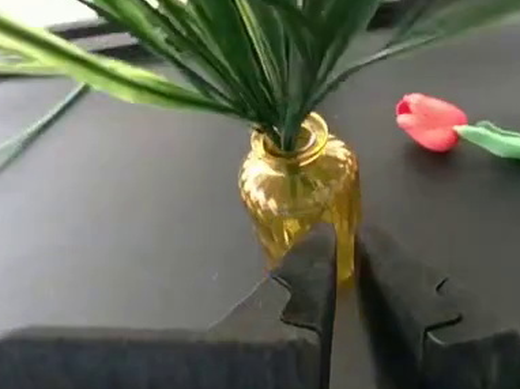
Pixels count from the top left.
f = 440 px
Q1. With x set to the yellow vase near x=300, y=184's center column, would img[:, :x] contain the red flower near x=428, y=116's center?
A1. no

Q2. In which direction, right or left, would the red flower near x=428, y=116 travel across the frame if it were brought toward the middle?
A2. left

